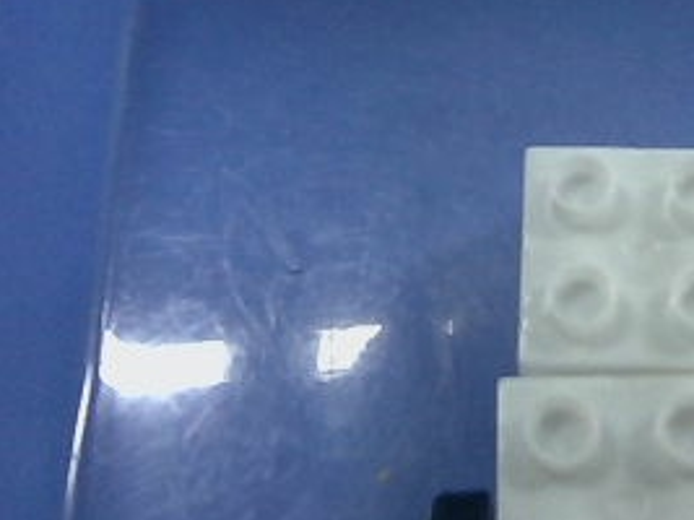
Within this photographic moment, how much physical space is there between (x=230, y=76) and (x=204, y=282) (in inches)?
1.45

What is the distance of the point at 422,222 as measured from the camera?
188mm

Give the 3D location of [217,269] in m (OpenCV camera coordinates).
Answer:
(-0.019, 0.001, 0.190)

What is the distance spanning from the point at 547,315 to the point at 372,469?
3.5 centimetres

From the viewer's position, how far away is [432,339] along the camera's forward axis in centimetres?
17.9

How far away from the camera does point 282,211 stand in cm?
19.2

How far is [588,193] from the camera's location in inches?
6.40

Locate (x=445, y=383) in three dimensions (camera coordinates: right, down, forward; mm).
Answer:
(14, 18, 176)

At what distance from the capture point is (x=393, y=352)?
0.18 m

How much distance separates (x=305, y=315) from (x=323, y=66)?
0.04 meters

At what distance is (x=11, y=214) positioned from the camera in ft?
0.59

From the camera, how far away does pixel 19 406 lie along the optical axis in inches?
6.89

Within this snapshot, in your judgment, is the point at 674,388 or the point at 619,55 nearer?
the point at 674,388

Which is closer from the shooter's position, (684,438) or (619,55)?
(684,438)

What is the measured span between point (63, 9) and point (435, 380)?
8.4 centimetres

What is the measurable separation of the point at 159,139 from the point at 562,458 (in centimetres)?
9.0

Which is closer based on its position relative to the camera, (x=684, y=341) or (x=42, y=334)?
(x=684, y=341)

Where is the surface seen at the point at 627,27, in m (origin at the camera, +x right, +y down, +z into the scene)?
(0.047, -0.039, 0.197)

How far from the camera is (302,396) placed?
0.18 m

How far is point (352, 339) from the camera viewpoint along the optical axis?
18.1cm

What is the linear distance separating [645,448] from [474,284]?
4.3 centimetres
